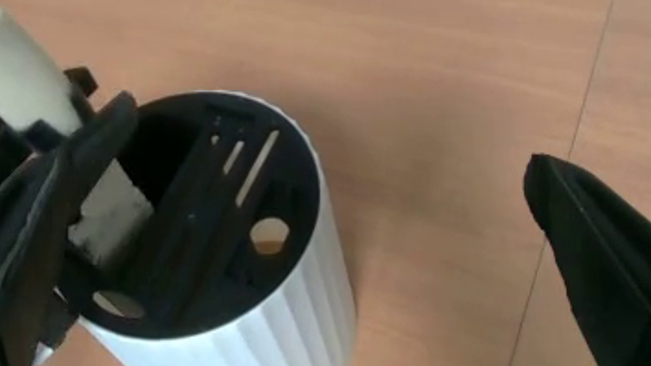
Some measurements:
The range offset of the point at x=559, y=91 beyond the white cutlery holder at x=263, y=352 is 27.6 cm.
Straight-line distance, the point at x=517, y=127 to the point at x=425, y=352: 23.0 cm.
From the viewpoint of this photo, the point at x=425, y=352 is 45.3 cm away.
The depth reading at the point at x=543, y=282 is 47.8 cm.
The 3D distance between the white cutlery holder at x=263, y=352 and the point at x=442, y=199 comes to 26.4 cm.
